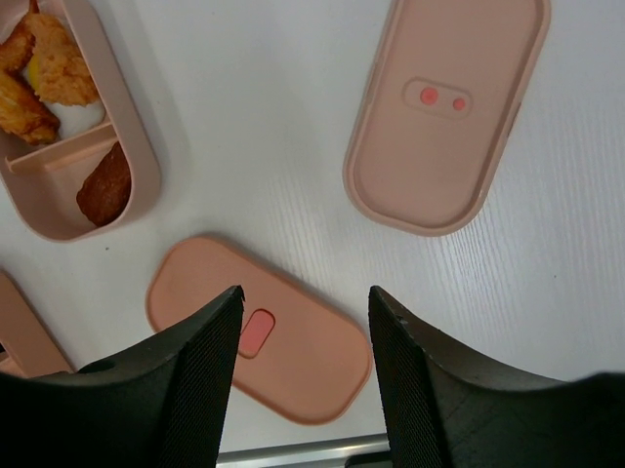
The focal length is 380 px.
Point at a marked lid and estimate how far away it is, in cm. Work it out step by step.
Pixel: (304, 345)
Endpoints: (161, 263), (357, 395)
Size in the image = √((357 − 161)² + (395 − 263)²) = 236 px
Real size ≈ 19.0 cm
Distance = focal length × real size ÷ size in the image = 380 × 19.0 ÷ 236 = 30.6 cm
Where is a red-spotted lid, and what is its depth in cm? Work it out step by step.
Pixel: (444, 146)
Endpoints: (367, 82), (512, 126)
Size in the image = √((512 − 367)² + (126 − 82)²) = 152 px
Real size ≈ 10.4 cm
Distance = focal length × real size ÷ size in the image = 380 × 10.4 ÷ 152 = 26.0 cm
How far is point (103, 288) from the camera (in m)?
0.33
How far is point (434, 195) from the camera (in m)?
0.28
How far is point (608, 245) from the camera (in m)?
0.27
